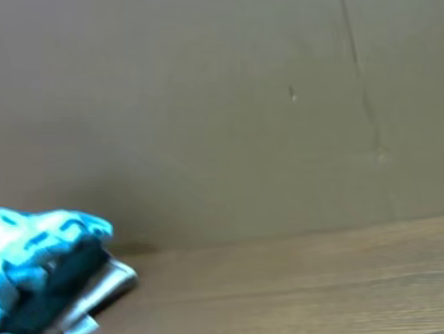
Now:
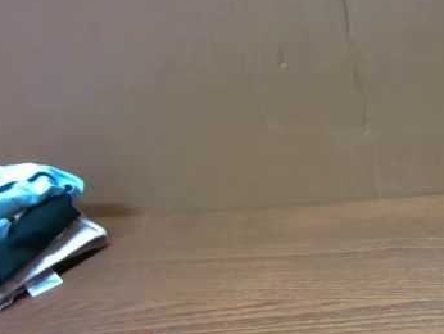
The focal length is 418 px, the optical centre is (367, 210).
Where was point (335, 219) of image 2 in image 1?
[356, 245]
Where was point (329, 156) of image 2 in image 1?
[345, 183]
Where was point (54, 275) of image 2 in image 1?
[89, 319]
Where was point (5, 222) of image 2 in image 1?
[42, 272]
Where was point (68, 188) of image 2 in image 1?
[97, 232]
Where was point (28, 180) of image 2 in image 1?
[60, 228]
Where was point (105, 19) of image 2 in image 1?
[123, 70]
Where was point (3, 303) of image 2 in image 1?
out of view
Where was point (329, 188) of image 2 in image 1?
[347, 214]
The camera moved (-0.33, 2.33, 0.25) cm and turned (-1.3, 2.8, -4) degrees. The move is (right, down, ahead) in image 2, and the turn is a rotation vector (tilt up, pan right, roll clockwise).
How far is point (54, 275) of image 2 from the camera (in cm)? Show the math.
In image 1: (89, 319)
Lens distortion: small
Corrected for the turn = (89, 319) rotated by (1.3, -2.8, 4) degrees = (53, 292)
Disparity in y = 292 - 275 = 17 px
Pixels from centre = 292 - 210 = 82 px
Depth = (focal length · move down - pixels from centre · move ahead) / disparity = (418 · 2.33 - 82 · 0.25) / 17 = (973.94 - 20.5) / 17 = 953.44 / 17 = 56.1 cm
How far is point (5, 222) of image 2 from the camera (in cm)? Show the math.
In image 1: (42, 272)
Lens distortion: too large to triangulate
Depth ≈ 53.2 cm
